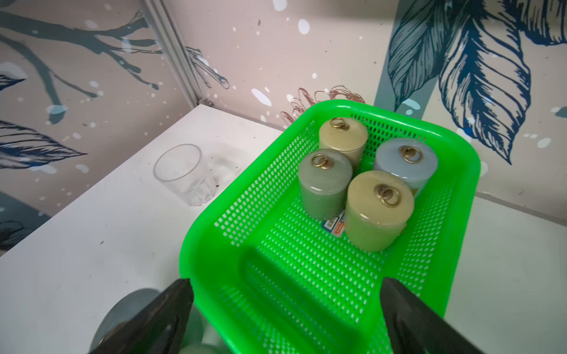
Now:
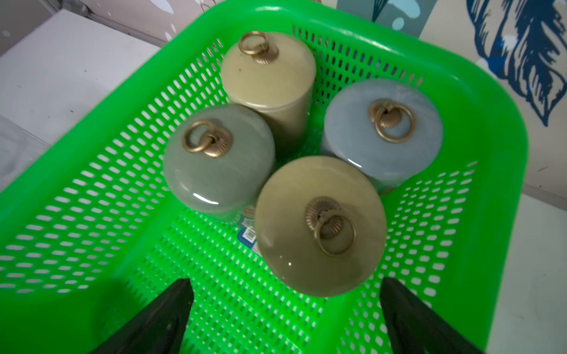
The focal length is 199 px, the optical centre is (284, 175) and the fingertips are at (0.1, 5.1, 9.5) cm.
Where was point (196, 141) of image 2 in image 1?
[317, 162]
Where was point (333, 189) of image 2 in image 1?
[386, 181]
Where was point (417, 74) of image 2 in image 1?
[422, 136]
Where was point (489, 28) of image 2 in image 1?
[458, 114]
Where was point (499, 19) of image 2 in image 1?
[462, 110]
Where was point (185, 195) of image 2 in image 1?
[307, 187]
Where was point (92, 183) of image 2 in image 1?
[255, 188]
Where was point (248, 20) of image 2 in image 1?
[328, 111]
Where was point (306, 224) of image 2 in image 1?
[375, 194]
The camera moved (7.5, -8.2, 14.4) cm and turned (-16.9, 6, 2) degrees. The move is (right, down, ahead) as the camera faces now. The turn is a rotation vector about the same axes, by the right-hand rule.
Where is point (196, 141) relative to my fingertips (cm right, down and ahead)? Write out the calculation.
Same point in image 1: (317, 162)
Lens distortion: small
With the camera's turn undone = (317, 162) rotated by (16.9, -6, -2) degrees = (296, 100)
Disparity in x = 296 - 196 = 100 px
Pixels from centre = 296 - 284 = 12 px
Depth = (focal length * move right - pixels from centre * move ahead) / disparity = (199 * 7.5 - 12 * 14.4) / 100 = (1492.5 - 172.8) / 100 = 1319.7 / 100 = 13.2 cm
Right of the camera: about -5.8 cm
Down from the camera: about -2.1 cm
From the fingertips = (right, down, depth) - fingertips = (-5.8, -2.1, 13.2) - (0.1, 5.1, 9.5) = (-5.9, -7.2, 3.7) cm
Would the fingertips close on that exact spot? no
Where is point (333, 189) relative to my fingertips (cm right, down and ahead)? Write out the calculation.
Same point in image 1: (386, 181)
Lens distortion: small
With the camera's turn undone = (386, 181) rotated by (16.9, -6, -2) degrees = (363, 119)
Disparity in y = 119 - 189 = -70 px
Pixels from centre = 119 - 175 = -56 px
Depth = (focal length * move down - pixels from centre * move ahead) / disparity = (199 * (-8.2) - (-56) * 14.4) / (-70) = (-1631.8 - (-806.4)) / (-70) = -825.4 / (-70) = 11.8 cm
Right of the camera = (x - centre x) * depth / focal length = (333 - 284) * 11.8 / 199 = 2.9 cm
Down from the camera = (y - centre y) * depth / focal length = (189 - 175) * 11.8 / 199 = 0.8 cm
From the fingertips = (right, down, depth) - fingertips = (2.9, 0.8, 11.8) - (0.1, 5.1, 9.5) = (2.8, -4.3, 2.3) cm
Would the fingertips close on that exact spot? no
